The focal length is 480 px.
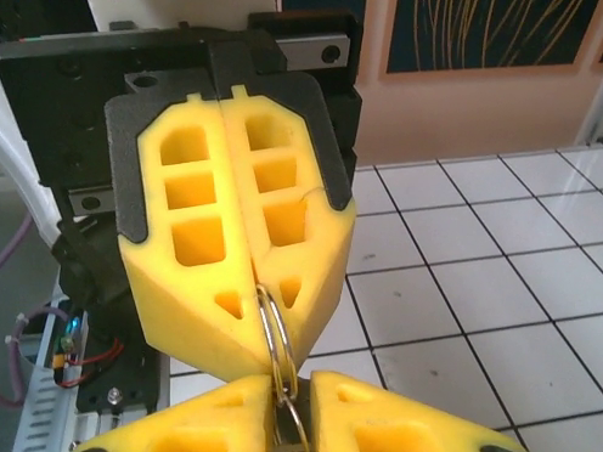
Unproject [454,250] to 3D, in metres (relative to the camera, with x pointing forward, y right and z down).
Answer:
(0.594, 0.186, 0.030)

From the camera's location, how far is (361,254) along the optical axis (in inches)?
23.00

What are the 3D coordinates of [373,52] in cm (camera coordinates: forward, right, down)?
(69.0, 10.3, -24.8)

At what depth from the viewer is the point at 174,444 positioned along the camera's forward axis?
0.233 ft

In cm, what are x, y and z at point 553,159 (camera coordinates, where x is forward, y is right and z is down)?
(75.6, 39.1, -10.3)

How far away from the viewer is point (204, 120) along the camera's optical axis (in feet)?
0.355

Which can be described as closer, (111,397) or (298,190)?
(298,190)

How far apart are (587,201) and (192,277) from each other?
72.2 centimetres

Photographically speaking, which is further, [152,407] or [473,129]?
[473,129]

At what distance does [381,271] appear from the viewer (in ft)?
1.852

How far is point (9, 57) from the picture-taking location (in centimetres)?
11.1

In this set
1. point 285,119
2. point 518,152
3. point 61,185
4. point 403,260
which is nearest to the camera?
point 285,119

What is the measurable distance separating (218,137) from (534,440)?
1.424 feet

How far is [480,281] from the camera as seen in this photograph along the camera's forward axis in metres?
0.559

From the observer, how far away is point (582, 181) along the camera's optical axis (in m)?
0.714

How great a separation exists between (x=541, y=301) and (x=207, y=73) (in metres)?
0.523

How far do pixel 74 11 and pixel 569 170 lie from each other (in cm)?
72.9

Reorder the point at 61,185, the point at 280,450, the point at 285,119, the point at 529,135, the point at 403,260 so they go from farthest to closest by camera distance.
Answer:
the point at 529,135 → the point at 403,260 → the point at 61,185 → the point at 285,119 → the point at 280,450

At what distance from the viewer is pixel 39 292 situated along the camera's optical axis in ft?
1.705

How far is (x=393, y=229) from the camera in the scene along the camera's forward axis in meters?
0.621

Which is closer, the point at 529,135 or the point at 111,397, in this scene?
the point at 111,397

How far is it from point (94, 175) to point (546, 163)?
751 mm

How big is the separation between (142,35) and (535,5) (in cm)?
73.3
